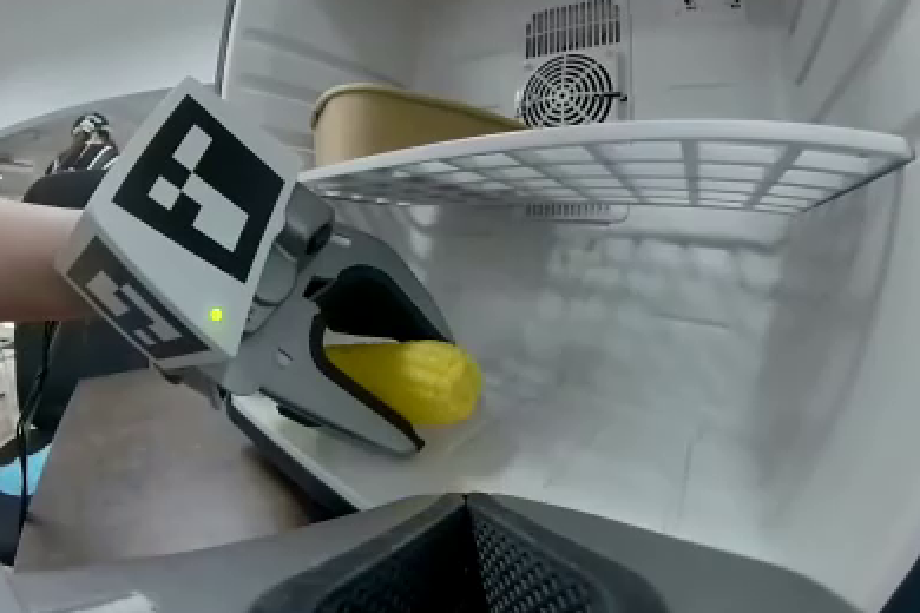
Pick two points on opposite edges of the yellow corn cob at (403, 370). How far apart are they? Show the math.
True size ~ 4.0 cm
Edges: (403, 343), (403, 413)
Size in pixels = 413 - 343 = 70 px
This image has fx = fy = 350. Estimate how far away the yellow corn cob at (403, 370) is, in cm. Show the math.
Depth = focal length * true size / size in pixels = 350 * 4.0 / 70 = 20.0 cm
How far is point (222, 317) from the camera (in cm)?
10.4
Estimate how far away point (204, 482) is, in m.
0.232
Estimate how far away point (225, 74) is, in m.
0.216
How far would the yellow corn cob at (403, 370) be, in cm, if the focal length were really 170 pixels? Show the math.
Depth = focal length * true size / size in pixels = 170 * 4.0 / 70 = 9.7 cm
